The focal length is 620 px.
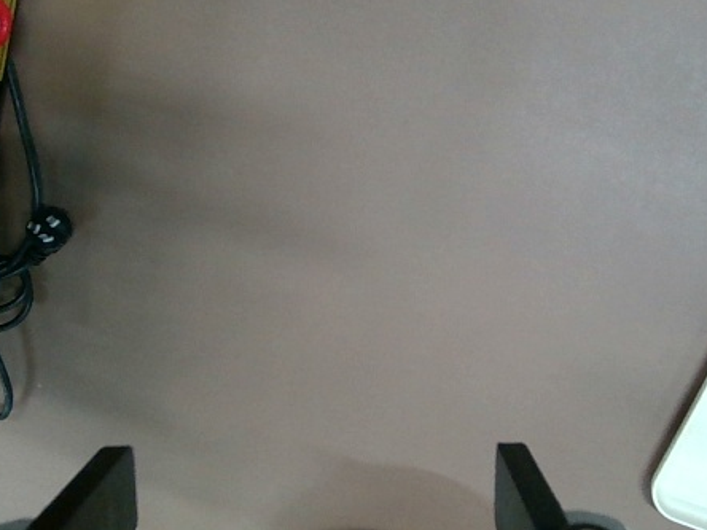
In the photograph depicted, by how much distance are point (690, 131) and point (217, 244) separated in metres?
0.40

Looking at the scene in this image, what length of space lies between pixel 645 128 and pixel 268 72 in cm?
30.5

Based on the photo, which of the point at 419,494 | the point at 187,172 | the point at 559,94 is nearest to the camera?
the point at 559,94

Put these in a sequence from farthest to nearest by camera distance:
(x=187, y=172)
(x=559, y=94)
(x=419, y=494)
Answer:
(x=419, y=494) → (x=187, y=172) → (x=559, y=94)

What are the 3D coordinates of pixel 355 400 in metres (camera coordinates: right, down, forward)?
(0.003, 0.120, 0.558)

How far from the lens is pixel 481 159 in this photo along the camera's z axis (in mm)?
494

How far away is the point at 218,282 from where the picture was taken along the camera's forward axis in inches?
21.51

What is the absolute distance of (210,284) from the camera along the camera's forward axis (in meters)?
0.55

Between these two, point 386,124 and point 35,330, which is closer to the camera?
point 386,124

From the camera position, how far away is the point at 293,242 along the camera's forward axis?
52.9 centimetres

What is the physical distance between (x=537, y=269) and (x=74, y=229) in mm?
400

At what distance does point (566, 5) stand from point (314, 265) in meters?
0.29

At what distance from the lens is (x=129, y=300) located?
0.56 meters

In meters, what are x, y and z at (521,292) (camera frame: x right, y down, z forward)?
(0.142, 0.023, 0.516)

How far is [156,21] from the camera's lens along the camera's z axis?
49.6cm

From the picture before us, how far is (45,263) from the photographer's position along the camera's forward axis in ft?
1.85

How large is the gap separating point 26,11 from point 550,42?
42.2 cm

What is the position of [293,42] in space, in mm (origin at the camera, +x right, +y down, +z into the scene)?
(-47, -179, 488)

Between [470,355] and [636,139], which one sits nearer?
[636,139]

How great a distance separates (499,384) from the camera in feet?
1.77

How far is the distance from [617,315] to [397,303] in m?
0.19

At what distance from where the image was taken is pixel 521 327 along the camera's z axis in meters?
0.52

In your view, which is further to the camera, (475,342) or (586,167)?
(475,342)
